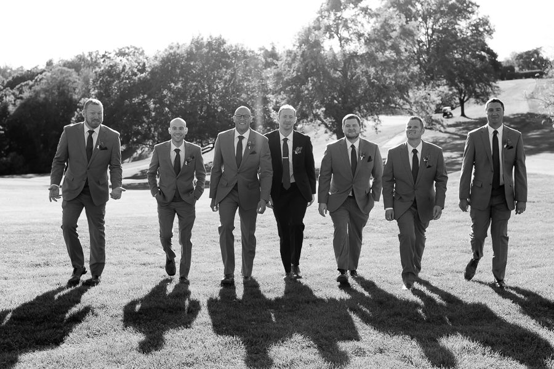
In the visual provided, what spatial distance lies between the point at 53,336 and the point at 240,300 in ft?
7.39

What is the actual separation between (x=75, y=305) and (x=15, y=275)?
2.40m

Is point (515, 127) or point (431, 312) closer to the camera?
point (431, 312)

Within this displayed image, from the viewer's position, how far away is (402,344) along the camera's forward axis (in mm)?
5262

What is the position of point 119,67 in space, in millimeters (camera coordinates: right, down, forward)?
(-12411, -9218, 42344)

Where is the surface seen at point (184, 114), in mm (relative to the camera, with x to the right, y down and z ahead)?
(-6769, -5185, 39625)

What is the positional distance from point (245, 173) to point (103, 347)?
3.46 metres

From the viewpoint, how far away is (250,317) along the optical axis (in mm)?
6180

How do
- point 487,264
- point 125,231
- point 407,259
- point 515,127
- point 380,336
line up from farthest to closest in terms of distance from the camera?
point 515,127, point 125,231, point 487,264, point 407,259, point 380,336

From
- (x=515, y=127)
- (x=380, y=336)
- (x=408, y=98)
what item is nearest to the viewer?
(x=380, y=336)

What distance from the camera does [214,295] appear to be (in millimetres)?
7047

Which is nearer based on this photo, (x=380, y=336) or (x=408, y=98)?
(x=380, y=336)

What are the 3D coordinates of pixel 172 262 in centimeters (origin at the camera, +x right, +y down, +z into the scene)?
(-161, 119, 827)

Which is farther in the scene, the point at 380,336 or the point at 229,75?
the point at 229,75

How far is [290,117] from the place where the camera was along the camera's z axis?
318 inches

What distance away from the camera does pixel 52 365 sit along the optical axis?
480 cm

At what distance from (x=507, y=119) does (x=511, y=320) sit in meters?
53.4

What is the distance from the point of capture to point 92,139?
26.1 ft

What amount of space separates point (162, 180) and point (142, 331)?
3.06 m

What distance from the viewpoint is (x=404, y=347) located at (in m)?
5.20

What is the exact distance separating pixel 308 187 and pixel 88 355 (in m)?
4.19

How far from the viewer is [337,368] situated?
4691 millimetres

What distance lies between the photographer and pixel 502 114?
7.60 metres
